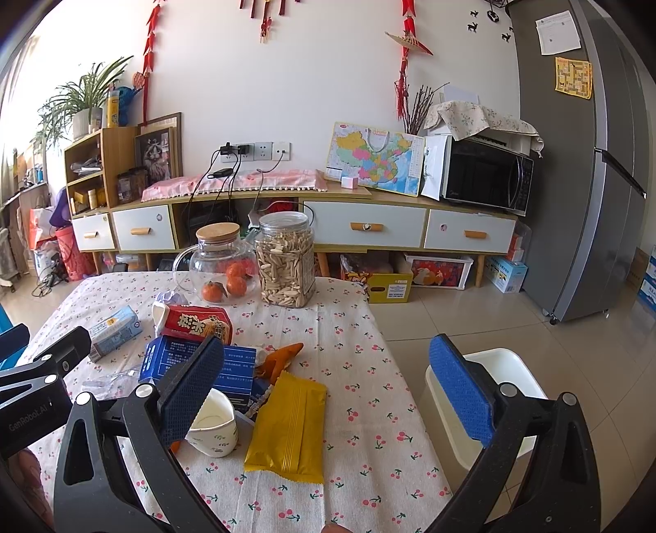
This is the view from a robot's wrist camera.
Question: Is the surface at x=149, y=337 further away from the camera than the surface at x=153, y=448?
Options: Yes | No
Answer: Yes

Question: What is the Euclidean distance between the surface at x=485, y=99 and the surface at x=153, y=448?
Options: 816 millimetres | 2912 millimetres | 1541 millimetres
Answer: 1541 millimetres

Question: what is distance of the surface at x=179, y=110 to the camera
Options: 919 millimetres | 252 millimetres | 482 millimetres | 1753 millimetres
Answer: 919 millimetres

